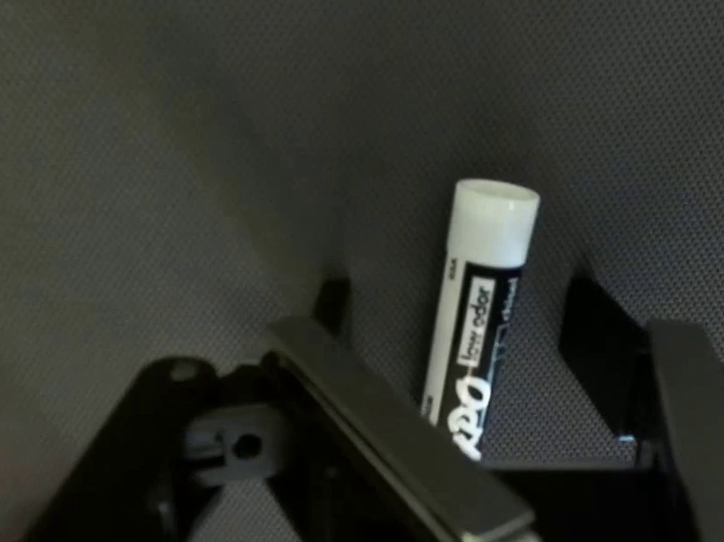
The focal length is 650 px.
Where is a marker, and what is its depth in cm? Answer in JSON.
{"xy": [477, 321], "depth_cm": 14.7}
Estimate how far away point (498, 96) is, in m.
0.154
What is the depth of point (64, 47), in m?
0.145
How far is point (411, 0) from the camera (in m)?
0.147
